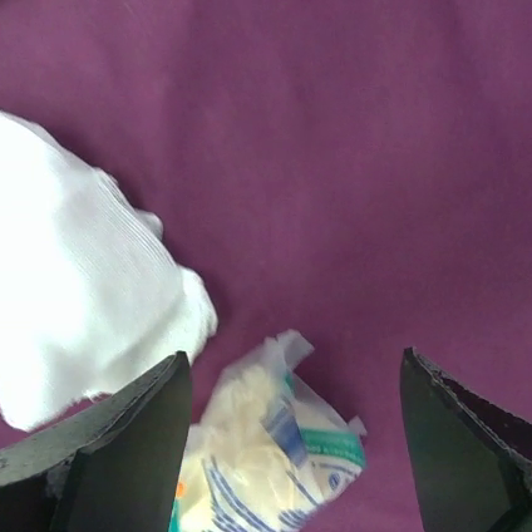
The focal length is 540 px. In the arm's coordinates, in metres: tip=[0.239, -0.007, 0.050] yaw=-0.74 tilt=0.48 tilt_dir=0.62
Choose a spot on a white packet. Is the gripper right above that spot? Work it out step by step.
White packet: pixel (274, 457)
Where the gripper would land: (281, 303)
Gap right in the picture ≈ -0.006 m
Gap up in the picture ≈ -0.037 m
Picture right, in the arm's axes = (cos(yaw), sin(yaw)) = (cos(-0.74), sin(-0.74)) = (0.738, -0.674)
Picture up, in the arm's axes = (-sin(yaw), cos(yaw)) = (0.674, 0.738)
Move = gap right × picture right + gap up × picture up = -0.006 × (0.738, -0.674) + (-0.037) × (0.674, 0.738) = (-0.029, -0.023) m
Goal = tip + move = (0.239, -0.007) + (-0.029, -0.023) = (0.210, -0.030) m
Length of the move = √((-0.029)² + (-0.023)²) = 0.037 m
Lined up (within 0.02 m)? 0.037 ≥ 0.02, so no
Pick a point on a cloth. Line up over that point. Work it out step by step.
Cloth: pixel (60, 291)
Where the gripper would land: (281, 303)
Gap right in the picture ≈ -0.063 m
Gap up in the picture ≈ 0.018 m
Picture right, in the arm's axes = (cos(yaw), sin(yaw)) = (cos(-0.74), sin(-0.74)) = (0.738, -0.674)
Picture up, in the arm's axes = (-sin(yaw), cos(yaw)) = (0.674, 0.738)
Move = gap right × picture right + gap up × picture up = -0.063 × (0.738, -0.674) + 0.018 × (0.674, 0.738) = (-0.034, 0.056) m
Goal = tip + move = (0.239, -0.007) + (-0.034, 0.056) = (0.205, 0.049) m
Length of the move = √((-0.034)² + 0.056²) = 0.066 m
Lined up before the move (within 0.02 m)? 0.066 ≥ 0.02, so no
